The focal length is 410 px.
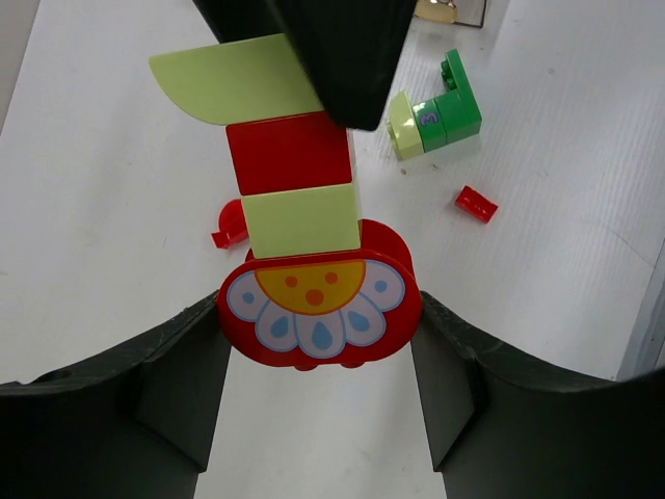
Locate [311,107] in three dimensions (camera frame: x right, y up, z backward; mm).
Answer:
(-6, 37, -102)

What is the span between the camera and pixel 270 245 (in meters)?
0.117

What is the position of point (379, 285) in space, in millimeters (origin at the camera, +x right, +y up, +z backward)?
(13, -9, -119)

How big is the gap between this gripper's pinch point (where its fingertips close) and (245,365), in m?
0.268

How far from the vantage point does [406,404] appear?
1.140ft

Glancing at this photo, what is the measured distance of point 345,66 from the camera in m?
0.085

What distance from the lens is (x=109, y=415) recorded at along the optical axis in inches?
2.69

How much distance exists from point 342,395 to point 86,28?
0.497 m

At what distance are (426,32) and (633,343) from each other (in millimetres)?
309

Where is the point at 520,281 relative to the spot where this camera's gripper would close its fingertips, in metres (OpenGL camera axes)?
(0.156, -0.005, -0.180)

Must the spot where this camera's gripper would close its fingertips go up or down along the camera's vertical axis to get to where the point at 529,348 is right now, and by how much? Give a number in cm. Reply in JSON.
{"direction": "down", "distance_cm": 5.9}

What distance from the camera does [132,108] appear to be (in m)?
0.442

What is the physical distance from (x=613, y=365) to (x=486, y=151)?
195 mm

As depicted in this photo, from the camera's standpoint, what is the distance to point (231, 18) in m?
0.143

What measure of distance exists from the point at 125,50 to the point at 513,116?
415 millimetres

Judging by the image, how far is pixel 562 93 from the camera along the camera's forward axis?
329 millimetres

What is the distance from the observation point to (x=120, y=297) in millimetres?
432

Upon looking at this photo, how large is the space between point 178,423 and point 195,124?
1.257 feet

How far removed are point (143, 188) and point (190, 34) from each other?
0.170 metres

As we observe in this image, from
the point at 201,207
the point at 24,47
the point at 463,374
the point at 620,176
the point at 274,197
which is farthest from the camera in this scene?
the point at 24,47

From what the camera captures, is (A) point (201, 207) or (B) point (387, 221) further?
(A) point (201, 207)

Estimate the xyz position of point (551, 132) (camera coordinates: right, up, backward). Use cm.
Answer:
(17.6, 10.0, -33.0)

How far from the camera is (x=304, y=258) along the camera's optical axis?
117 millimetres

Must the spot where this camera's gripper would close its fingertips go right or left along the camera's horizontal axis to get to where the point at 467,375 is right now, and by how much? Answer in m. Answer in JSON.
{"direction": "right", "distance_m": 0.032}

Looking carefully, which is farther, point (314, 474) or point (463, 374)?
point (314, 474)

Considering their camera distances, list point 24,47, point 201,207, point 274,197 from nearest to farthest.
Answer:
point 274,197 < point 201,207 < point 24,47

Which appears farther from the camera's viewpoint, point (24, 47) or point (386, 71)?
point (24, 47)
